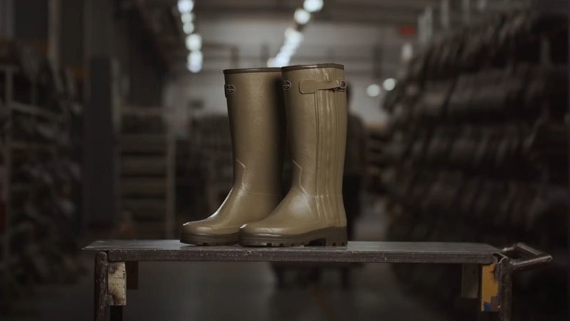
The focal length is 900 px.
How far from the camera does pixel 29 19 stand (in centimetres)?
865

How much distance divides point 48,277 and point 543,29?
3.99 m

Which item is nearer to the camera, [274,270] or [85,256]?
[274,270]

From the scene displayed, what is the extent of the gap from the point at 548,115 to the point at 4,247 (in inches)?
126

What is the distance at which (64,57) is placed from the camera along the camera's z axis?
10.1m

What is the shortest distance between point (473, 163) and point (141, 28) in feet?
43.7

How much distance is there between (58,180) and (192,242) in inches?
166

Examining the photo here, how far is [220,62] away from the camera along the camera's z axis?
21.6 meters

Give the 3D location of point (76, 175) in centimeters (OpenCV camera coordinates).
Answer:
(-158, 11, 684)

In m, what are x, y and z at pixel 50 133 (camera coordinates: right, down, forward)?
(-1.62, -0.18, 6.25)

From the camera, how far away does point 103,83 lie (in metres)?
10.8

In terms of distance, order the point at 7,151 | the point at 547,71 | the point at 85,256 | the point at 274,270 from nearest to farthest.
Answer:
1. the point at 547,71
2. the point at 7,151
3. the point at 274,270
4. the point at 85,256

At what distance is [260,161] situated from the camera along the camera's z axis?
2.56 meters

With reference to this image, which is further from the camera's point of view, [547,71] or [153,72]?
[153,72]

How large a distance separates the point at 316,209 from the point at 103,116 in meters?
8.56

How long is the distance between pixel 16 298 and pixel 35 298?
0.16 meters

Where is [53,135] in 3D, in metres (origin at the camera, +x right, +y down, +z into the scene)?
(-1.62, -0.18, 6.32)

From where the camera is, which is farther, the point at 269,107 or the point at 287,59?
the point at 287,59

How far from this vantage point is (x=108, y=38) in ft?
42.4

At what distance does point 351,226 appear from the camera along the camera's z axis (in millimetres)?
6563

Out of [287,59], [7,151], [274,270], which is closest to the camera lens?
[7,151]

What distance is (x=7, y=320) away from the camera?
16.8ft

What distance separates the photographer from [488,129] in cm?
520
